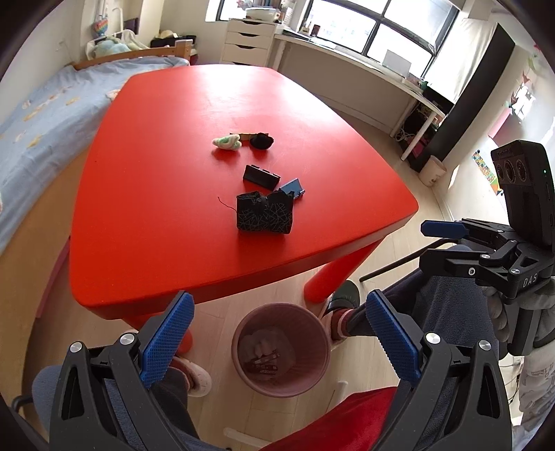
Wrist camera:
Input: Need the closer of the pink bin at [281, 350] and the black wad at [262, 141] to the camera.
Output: The black wad.
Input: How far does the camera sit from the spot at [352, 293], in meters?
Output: About 0.669 meters.
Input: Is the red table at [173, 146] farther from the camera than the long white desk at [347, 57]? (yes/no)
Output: No.
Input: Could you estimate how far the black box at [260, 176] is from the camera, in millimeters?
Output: About 239 millimeters.
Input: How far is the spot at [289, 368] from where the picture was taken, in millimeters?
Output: About 512 millimeters.
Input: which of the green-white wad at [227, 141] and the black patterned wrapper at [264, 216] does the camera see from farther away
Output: The green-white wad.
